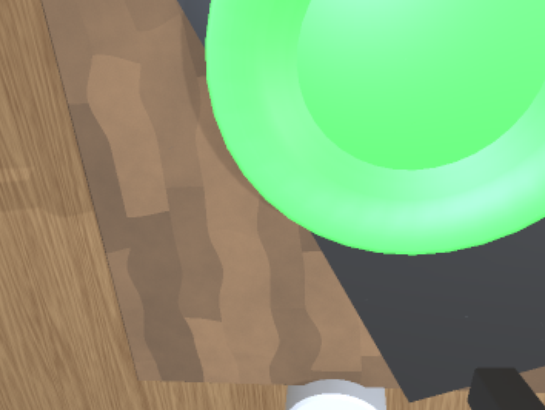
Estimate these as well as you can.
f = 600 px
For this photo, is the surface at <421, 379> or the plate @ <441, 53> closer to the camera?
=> The plate @ <441, 53>
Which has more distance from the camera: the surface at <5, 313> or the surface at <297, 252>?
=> The surface at <5, 313>
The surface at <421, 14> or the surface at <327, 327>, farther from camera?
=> The surface at <327, 327>
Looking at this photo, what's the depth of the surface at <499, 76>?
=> 15.2 inches
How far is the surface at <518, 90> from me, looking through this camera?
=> 15.3 inches
